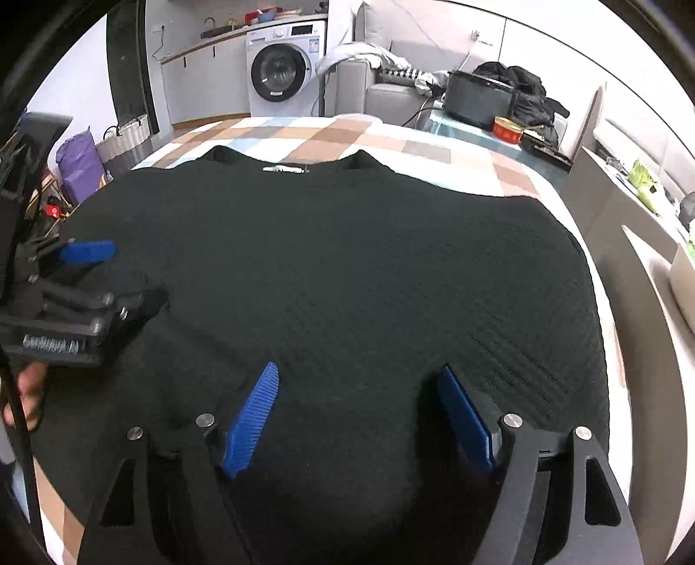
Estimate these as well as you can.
Operator: From the camera, how far is the checked bedcover at pixel [391, 139]?
A) 13.4 in
B) 27.1 in
C) 3.2 in
D) 6.6 in
Robot: A)
Operator: From the camera, how far is the surface at [559, 268]?
A) 9.2 in
B) 5.9 in
C) 3.8 in
Robot: B)
Operator: From the camera, how far is the black ribbed garment at pixel [348, 278]?
A) 1.6 in
B) 0.9 in
C) 5.7 in
D) 3.1 in
Robot: C)
Operator: From the camera, how far is the surface at [348, 470]?
A) 3.6 in
B) 6.4 in
Robot: A)
Operator: From the camera, how far is the bed at pixel [439, 150]?
A) 13.0 in
B) 22.5 in
C) 38.9 in
Robot: A)
